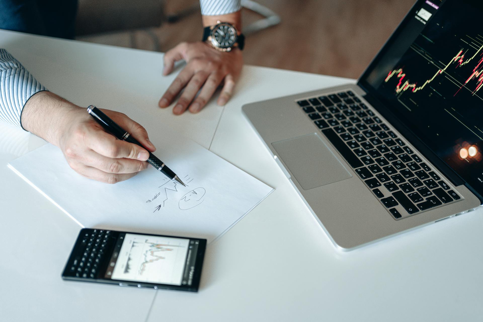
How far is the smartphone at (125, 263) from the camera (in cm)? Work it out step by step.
Opposite edges: (69, 254), (202, 267)
True size parallel to the image plane ≈ 19.4 cm
Apparent size = √((202 − 69)² + (267 − 254)²) = 134 px
Focal length ≈ 340 px
Distance = focal length × true size / apparent size = 340 × 19.4 / 134 = 49.2 cm
